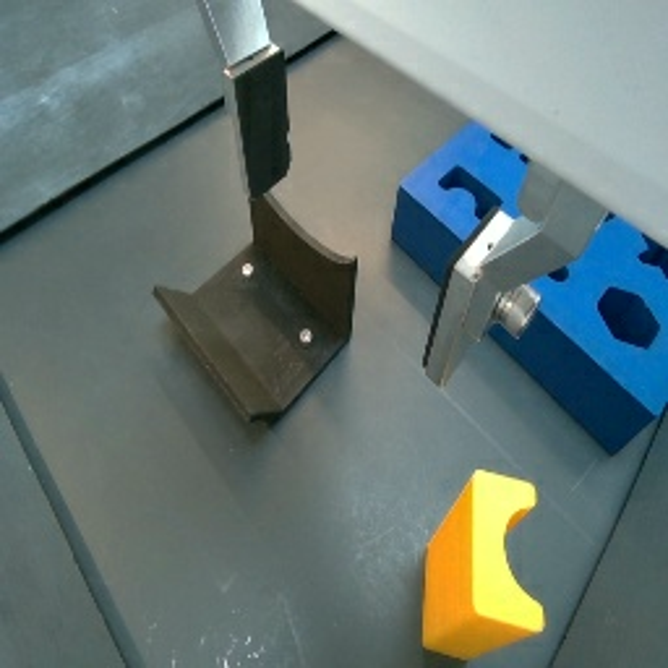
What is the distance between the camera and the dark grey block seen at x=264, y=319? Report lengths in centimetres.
34.4 cm.
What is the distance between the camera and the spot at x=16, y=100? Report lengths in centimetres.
38.9 cm.
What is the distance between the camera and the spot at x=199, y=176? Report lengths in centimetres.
43.3 cm.
